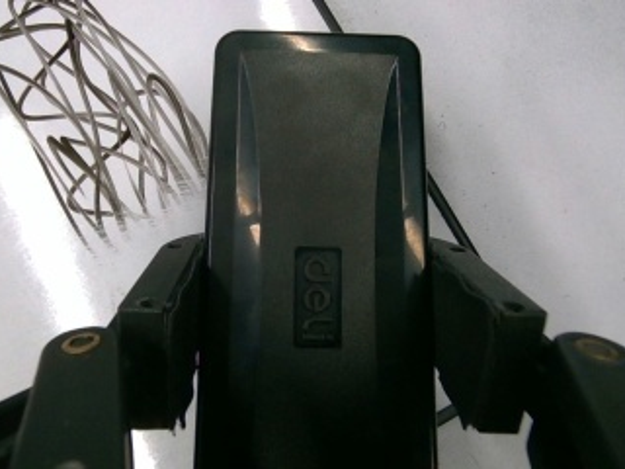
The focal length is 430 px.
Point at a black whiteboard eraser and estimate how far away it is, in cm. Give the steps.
Pixel: (313, 255)
Endpoints: (208, 250), (426, 250)
Size in pixels = 426 − 208 = 218 px
Actual size ≈ 4.2 cm
Distance from the camera = focal length × actual size / size in pixels = 430 × 4.2 / 218 = 8.3 cm
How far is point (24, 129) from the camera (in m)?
0.125
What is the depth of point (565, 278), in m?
0.125
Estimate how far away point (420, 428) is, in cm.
7.6
